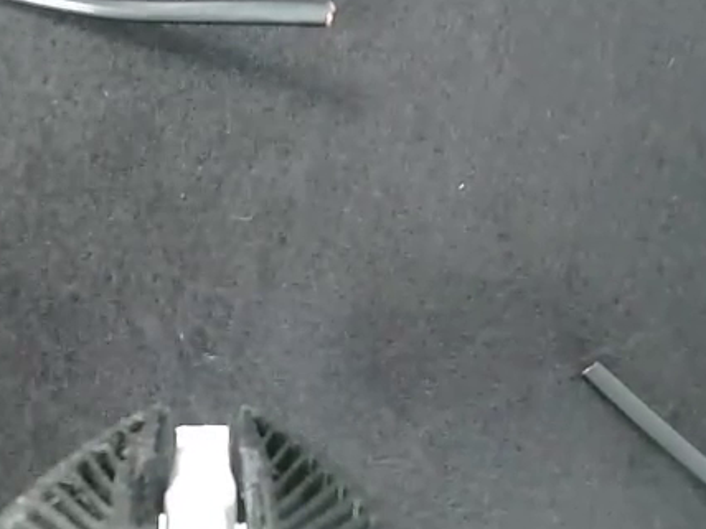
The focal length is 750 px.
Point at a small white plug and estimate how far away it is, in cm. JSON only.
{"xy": [200, 510], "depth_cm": 11.7}
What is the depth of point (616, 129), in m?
0.172
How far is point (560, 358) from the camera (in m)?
0.179
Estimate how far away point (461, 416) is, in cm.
18.1
